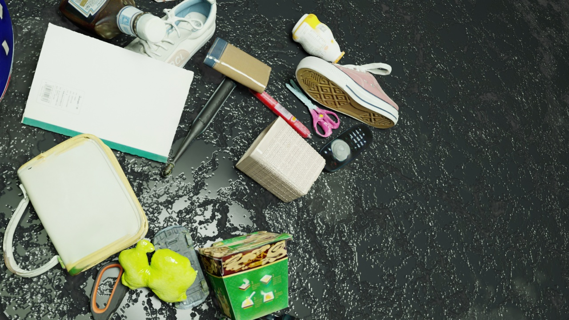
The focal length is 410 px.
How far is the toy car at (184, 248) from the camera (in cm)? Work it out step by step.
Endpoints: (167, 226), (196, 306)
True span ~ 12.2 cm
Apparent span = sqrt((196 - 167)**2 + (306 - 226)**2) = 85 px
Depth = focal length * true span / apparent span = 410 * 12.2 / 85 = 58.8 cm
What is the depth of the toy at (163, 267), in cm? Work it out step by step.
Endpoints: (119, 255), (190, 286)
True span ~ 10.5 cm
Apparent span = sqrt((190 - 119)**2 + (286 - 255)**2) = 77 px
Depth = focal length * true span / apparent span = 410 * 10.5 / 77 = 55.9 cm
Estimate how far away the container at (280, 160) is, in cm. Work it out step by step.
Endpoints: (254, 140), (312, 185)
True span ~ 12.2 cm
Apparent span = sqrt((312 - 254)**2 + (185 - 140)**2) = 73 px
Depth = focal length * true span / apparent span = 410 * 12.2 / 73 = 68.5 cm
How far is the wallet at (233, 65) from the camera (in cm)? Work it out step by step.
Endpoints: (209, 49), (268, 82)
True span ~ 11.9 cm
Apparent span = sqrt((268 - 209)**2 + (82 - 49)**2) = 68 px
Depth = focal length * true span / apparent span = 410 * 11.9 / 68 = 71.8 cm
